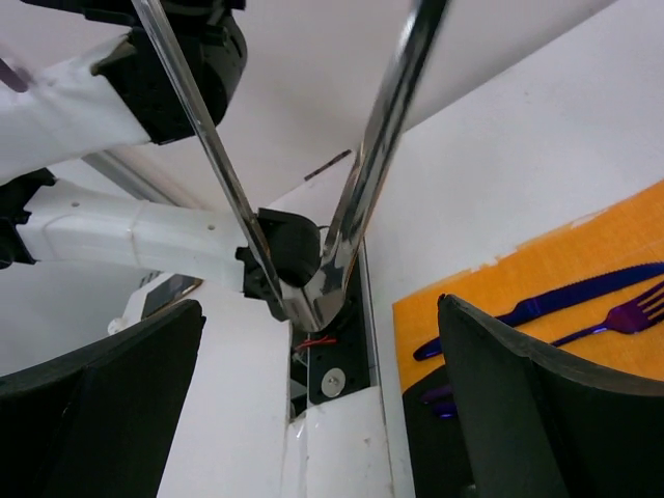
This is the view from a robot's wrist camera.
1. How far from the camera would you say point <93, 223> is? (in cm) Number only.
36.2
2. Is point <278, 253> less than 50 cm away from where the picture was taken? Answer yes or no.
Yes.
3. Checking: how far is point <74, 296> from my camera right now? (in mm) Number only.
1166
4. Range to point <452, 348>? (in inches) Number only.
5.2
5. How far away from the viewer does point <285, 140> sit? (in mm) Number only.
651
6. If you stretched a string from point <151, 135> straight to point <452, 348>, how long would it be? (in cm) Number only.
23.8
